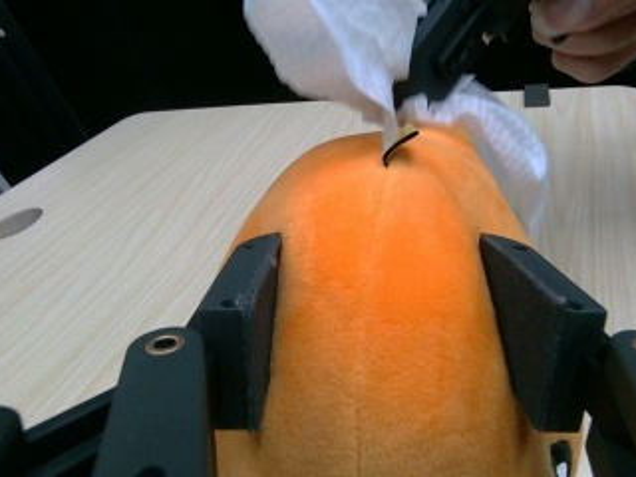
Prompt: Depth of pixel (x=62, y=247) from the viewer? Tell me briefly.
Response: Depth: 351 mm.

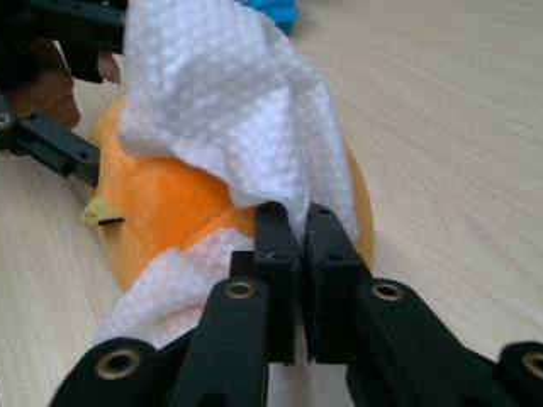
Prompt: Depth of pixel (x=16, y=182) from the viewer? Tell me briefly.
Response: Depth: 268 mm.

